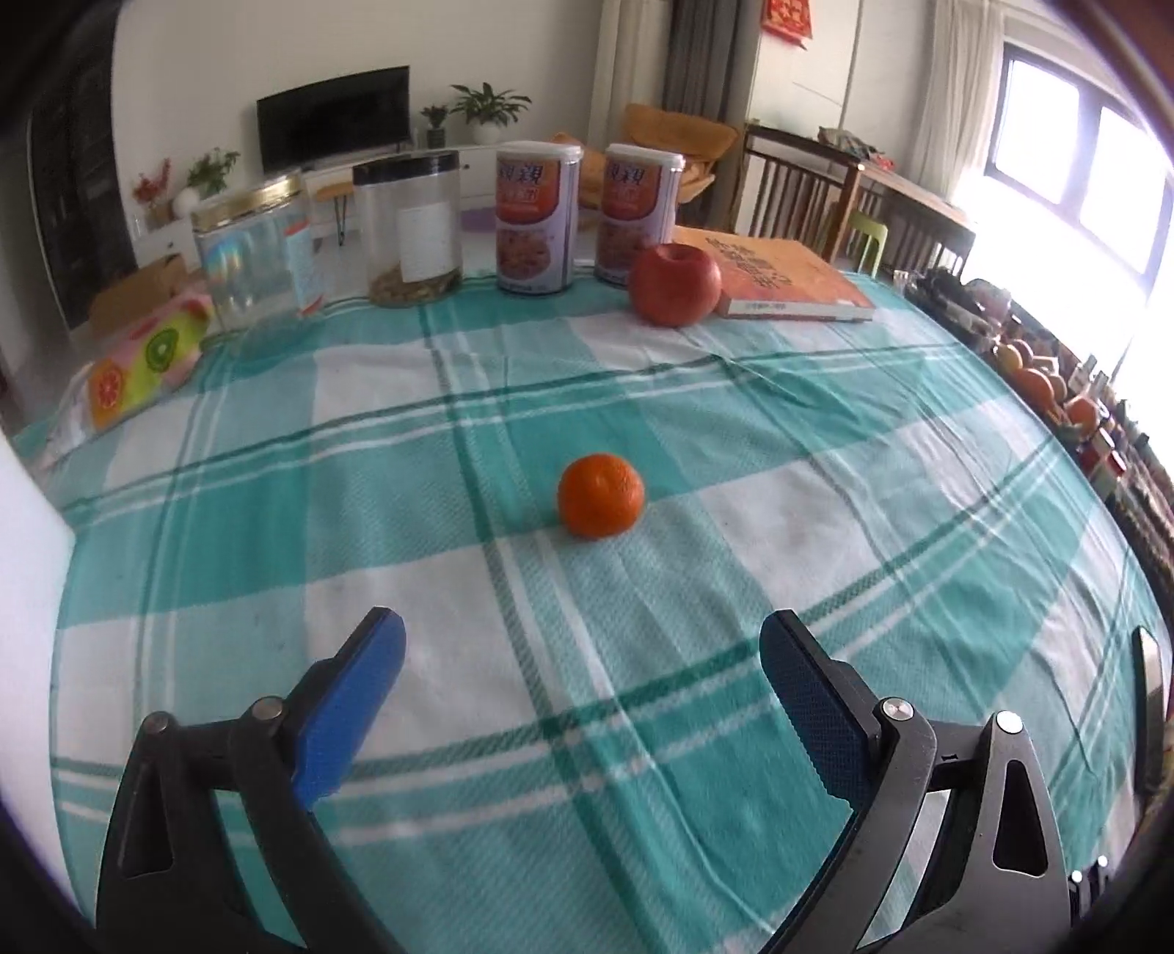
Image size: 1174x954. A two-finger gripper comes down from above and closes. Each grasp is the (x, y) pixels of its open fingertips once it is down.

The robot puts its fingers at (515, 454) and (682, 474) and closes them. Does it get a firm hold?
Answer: No

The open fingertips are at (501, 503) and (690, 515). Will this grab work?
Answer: Yes

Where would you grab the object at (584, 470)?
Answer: [[537, 556], [646, 469]]

